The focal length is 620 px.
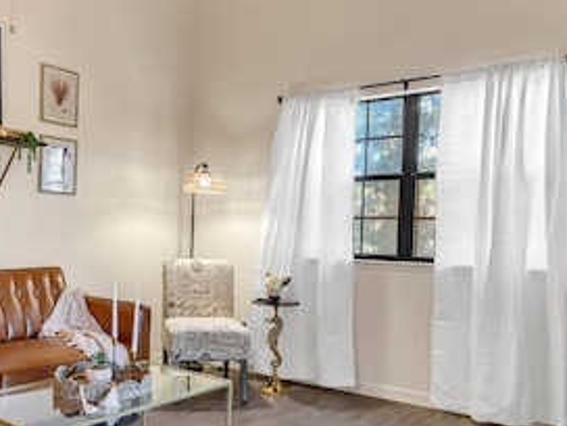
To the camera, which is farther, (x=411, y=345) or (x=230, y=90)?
(x=230, y=90)

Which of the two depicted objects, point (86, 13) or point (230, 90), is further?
point (230, 90)

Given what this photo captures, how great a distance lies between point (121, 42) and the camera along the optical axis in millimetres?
4623

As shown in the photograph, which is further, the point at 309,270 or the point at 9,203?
the point at 309,270

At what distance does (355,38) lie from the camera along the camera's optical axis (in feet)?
14.9

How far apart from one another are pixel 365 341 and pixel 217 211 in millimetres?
1598

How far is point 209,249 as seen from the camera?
513 centimetres

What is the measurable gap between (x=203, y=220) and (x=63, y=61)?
170 cm

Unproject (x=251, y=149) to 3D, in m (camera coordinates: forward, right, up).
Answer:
(4.97, -0.28, 0.50)

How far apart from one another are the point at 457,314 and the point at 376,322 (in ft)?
1.93

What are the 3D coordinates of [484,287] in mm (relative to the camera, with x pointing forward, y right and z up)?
(3864, 1179, -453)

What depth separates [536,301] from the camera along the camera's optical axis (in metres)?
3.74

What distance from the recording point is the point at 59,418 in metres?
2.18

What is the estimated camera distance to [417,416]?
3.96 metres

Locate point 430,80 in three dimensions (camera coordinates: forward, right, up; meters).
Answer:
(4.24, 0.93, 0.85)

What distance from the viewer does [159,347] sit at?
187 inches

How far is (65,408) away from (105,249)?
2328 millimetres

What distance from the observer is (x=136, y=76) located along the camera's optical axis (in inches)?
187

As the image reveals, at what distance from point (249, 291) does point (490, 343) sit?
184 cm

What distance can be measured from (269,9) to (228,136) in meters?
1.02

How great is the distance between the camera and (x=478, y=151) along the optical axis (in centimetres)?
399
